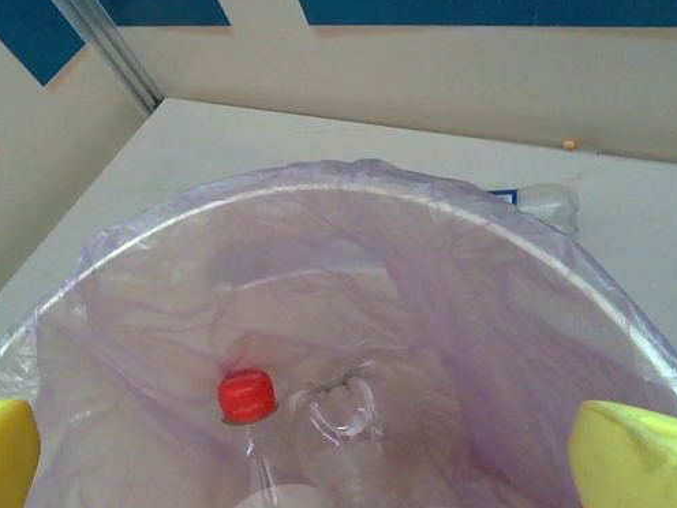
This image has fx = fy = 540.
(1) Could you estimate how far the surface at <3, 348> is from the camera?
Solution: 8.4 inches.
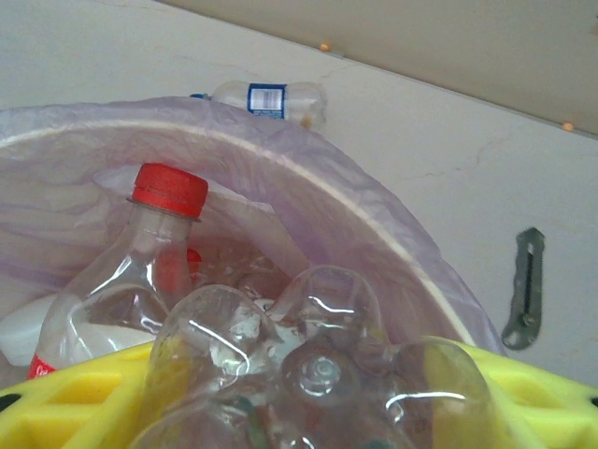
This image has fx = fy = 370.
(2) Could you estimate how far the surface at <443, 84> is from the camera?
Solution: 19.2 inches.
